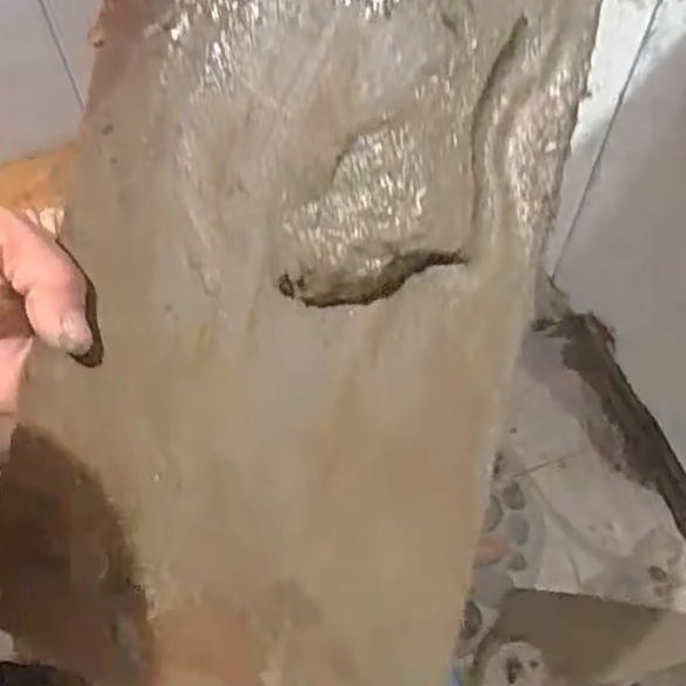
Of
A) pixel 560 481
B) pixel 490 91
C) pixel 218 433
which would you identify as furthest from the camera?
pixel 560 481

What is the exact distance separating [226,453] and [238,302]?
5.7 centimetres

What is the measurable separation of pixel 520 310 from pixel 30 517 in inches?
8.42

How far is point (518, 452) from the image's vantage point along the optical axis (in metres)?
0.56

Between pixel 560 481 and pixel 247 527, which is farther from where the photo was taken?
pixel 560 481

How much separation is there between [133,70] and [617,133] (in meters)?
0.30

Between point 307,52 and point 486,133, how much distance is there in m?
0.08

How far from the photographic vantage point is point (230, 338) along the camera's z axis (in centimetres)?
29.6

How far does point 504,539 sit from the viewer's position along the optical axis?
0.53m

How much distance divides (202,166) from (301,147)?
0.04 meters

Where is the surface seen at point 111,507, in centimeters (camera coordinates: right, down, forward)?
(-9.2, 6.5, 31.0)

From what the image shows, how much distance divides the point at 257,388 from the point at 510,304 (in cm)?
9.6

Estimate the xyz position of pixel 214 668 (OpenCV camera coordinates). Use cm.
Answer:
(-4.7, 11.7, 28.5)

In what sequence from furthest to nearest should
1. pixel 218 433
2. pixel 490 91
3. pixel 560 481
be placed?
pixel 560 481, pixel 218 433, pixel 490 91

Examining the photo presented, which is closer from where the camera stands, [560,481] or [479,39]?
[479,39]

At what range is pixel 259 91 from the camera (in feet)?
0.98

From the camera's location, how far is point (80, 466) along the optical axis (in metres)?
0.32

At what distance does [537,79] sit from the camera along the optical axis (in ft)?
0.86

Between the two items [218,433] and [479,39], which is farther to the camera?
[218,433]

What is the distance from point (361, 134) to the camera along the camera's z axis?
0.879 ft

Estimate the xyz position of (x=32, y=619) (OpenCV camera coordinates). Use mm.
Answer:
(-127, 113, 318)

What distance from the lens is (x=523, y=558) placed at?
1.740ft
